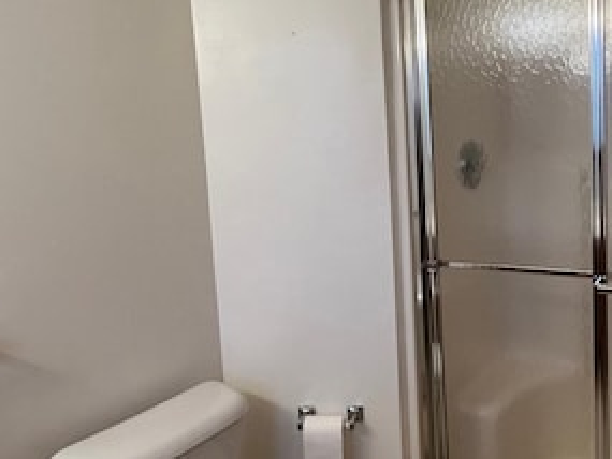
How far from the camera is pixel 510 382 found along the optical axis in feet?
6.20

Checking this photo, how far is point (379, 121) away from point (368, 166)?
0.13 m

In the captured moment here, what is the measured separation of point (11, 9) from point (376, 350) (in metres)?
1.27

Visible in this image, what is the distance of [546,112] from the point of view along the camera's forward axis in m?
1.58

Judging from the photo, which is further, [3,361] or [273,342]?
[273,342]

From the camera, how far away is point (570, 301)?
5.38ft

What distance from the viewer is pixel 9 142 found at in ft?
4.35

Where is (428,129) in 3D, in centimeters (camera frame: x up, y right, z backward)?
(31, 38, -165)

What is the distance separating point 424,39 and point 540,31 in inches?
13.1

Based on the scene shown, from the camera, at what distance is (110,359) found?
60.2 inches

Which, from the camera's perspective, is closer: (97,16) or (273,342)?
(97,16)

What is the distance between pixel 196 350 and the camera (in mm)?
1739

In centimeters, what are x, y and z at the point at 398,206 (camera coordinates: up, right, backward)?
(7, 29, -166)

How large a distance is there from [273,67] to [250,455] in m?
1.21

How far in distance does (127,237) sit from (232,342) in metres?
0.48

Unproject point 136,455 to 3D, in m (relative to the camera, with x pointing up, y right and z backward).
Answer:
(-0.50, -0.36, -1.33)

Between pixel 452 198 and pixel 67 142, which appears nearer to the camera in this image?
pixel 67 142

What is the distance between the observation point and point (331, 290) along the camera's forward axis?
1705 millimetres

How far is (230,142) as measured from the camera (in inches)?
67.5

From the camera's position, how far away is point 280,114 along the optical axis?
1.65 metres

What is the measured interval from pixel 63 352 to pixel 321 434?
742mm
